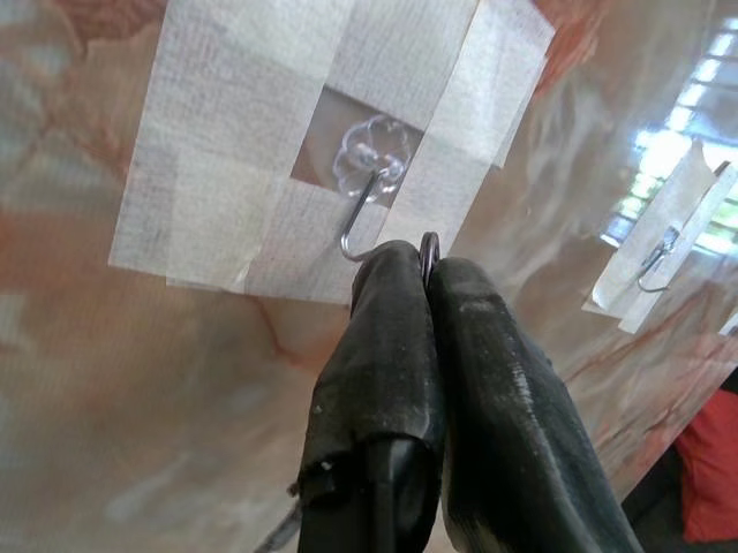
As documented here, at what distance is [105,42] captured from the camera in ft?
0.267

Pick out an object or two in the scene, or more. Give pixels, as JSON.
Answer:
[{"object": "thin metal ring", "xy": [430, 248]}]

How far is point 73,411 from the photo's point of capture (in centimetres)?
11.4

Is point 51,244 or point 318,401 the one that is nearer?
point 318,401

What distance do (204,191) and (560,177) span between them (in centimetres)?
12.9

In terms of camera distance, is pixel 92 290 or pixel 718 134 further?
pixel 718 134

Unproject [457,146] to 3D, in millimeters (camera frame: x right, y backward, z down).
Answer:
(26, -136, -38)

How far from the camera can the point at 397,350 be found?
0.201 feet

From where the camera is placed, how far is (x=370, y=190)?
0.418 feet

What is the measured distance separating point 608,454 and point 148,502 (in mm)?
441

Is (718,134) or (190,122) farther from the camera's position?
(718,134)

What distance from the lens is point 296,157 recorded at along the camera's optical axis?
0.365ft

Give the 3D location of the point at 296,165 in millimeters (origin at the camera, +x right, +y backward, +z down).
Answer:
(-17, -112, -27)

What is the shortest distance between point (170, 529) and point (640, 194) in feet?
0.764

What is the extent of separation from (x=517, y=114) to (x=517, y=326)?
0.096 metres

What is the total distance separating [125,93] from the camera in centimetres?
8.6

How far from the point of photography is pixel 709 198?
0.826ft

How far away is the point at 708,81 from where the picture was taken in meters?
0.194
